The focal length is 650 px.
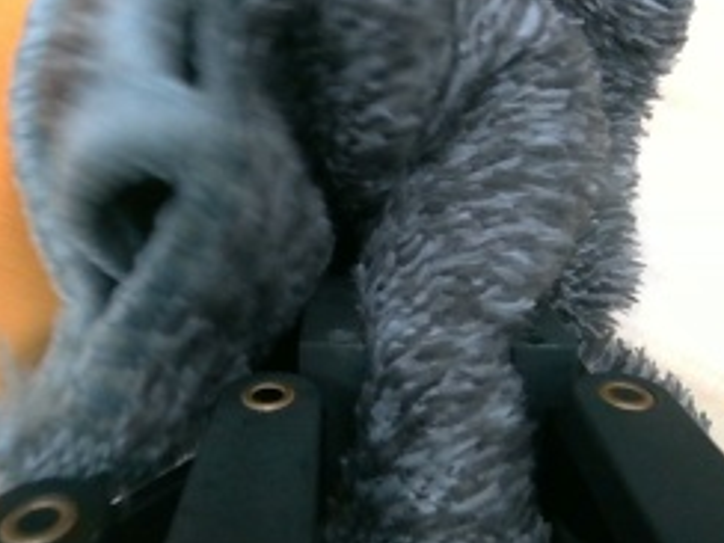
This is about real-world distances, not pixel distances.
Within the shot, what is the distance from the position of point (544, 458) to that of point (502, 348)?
1.4 cm

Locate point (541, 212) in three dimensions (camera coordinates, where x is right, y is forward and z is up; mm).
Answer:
(22, 79, 7)

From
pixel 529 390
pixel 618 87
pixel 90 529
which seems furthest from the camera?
pixel 618 87

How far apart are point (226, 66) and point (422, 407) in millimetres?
45

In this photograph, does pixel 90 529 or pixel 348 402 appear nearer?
pixel 90 529

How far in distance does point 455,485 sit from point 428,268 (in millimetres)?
25

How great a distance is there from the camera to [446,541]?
0.232 ft

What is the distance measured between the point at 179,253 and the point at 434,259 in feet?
0.100

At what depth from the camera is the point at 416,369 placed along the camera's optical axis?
75mm

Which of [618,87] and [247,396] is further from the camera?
[618,87]

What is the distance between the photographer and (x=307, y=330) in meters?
0.079

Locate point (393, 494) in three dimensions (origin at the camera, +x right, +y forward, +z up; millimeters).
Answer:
(3, 72, -25)

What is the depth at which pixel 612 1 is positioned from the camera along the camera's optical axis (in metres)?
0.089

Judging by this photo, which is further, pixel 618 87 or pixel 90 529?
pixel 618 87

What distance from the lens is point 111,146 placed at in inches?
2.88

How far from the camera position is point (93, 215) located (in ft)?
0.252

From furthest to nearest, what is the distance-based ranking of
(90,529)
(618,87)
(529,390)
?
(618,87) > (529,390) > (90,529)

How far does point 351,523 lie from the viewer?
0.075 meters

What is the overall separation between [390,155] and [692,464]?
4.8 cm

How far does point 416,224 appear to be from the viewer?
8.1 centimetres

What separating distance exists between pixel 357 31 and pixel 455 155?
1.9 centimetres

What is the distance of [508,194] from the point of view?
79 millimetres

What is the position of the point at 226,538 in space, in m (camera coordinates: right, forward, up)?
(-0.011, 0.051, -0.021)
